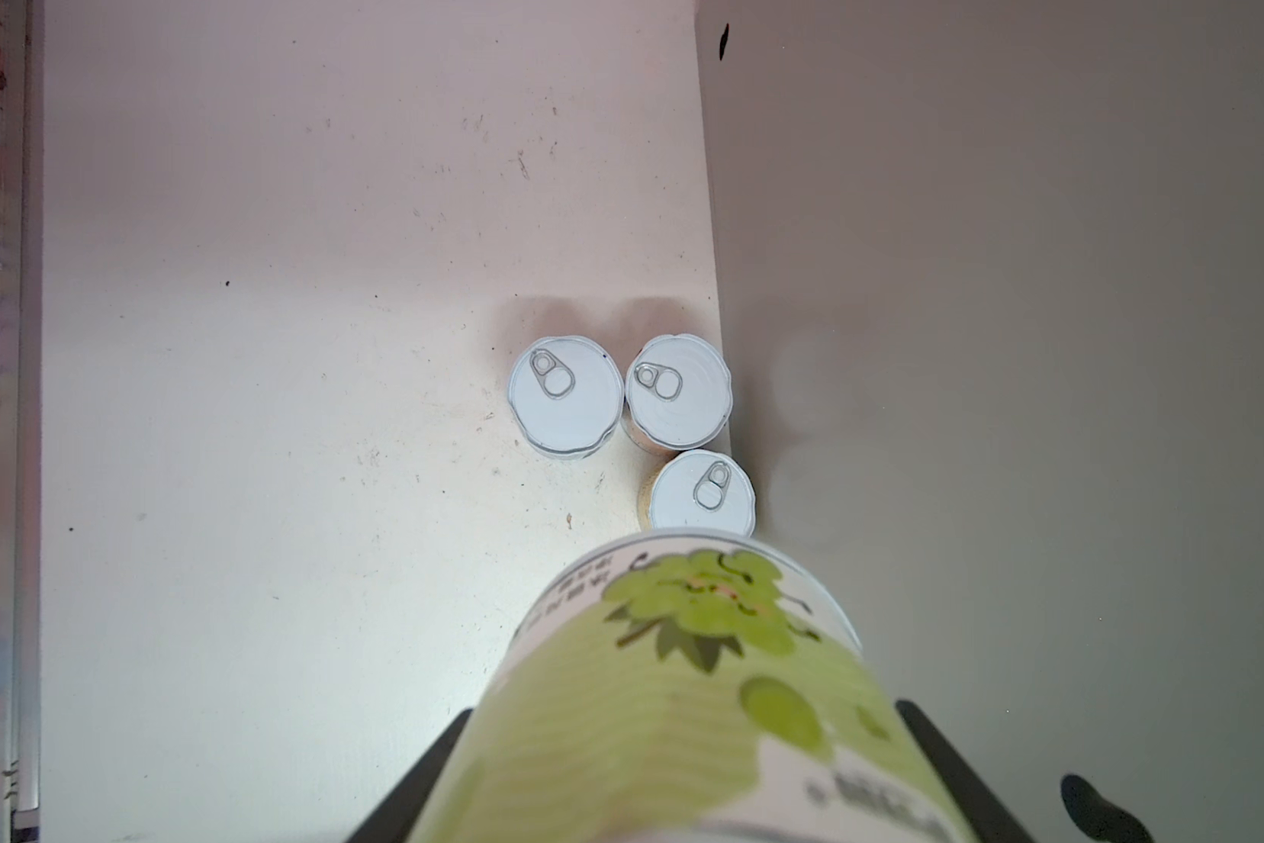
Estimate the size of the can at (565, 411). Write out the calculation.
Actual size ≈ 7.5 cm
Opposite edges: (565, 336), (565, 458)
Size in the image = 458 − 336 = 122 px
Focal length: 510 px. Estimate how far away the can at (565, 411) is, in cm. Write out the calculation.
Distance = focal length × actual size / size in the image = 510 × 7.5 / 122 = 31.4 cm
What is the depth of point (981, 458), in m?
0.17
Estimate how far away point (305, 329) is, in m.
0.36
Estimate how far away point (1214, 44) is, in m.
0.10
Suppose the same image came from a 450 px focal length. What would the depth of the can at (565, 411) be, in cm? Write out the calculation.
Distance = focal length × actual size / size in the image = 450 × 7.5 / 122 = 27.7 cm
